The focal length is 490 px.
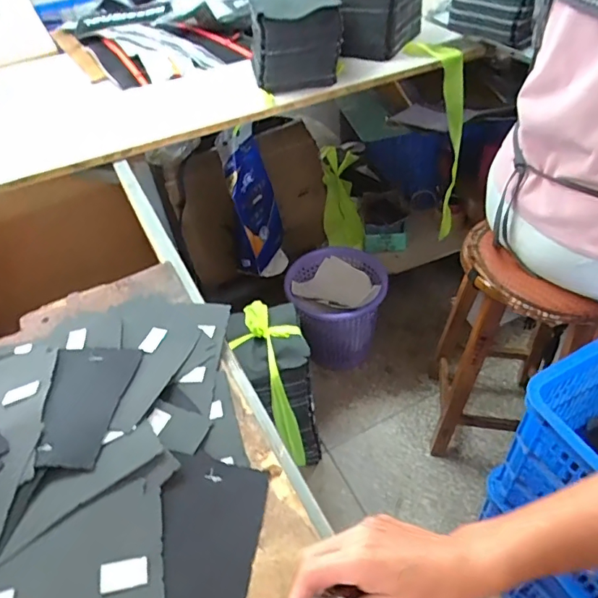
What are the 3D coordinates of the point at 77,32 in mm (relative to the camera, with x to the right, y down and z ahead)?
(-784, -944, 1756)

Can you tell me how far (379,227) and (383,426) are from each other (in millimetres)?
625

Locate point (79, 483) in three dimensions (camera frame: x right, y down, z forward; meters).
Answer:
(-0.200, 0.168, 0.446)

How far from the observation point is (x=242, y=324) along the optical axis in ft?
3.66

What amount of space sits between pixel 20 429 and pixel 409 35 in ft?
4.53

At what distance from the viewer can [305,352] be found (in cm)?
103.3

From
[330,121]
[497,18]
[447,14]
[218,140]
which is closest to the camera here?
[497,18]

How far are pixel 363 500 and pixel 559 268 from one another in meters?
0.77

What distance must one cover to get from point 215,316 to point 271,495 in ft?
0.83

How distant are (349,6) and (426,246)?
728mm

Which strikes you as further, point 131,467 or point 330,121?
point 330,121

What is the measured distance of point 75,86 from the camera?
1.43 meters

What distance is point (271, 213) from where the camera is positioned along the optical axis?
1.52 m

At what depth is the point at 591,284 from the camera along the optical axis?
0.79 m

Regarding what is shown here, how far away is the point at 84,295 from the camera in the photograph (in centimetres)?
69.4

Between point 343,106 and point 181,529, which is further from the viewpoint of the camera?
point 343,106

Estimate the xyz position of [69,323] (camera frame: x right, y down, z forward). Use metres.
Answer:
(-0.302, 0.033, 0.647)

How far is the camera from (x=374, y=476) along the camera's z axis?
1277mm

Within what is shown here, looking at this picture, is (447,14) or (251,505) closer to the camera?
(251,505)

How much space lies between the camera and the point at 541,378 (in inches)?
26.98

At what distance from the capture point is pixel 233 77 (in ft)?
4.38

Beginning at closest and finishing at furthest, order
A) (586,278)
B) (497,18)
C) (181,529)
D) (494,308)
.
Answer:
(181,529) < (586,278) < (494,308) < (497,18)

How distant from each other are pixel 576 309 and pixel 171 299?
0.67 metres
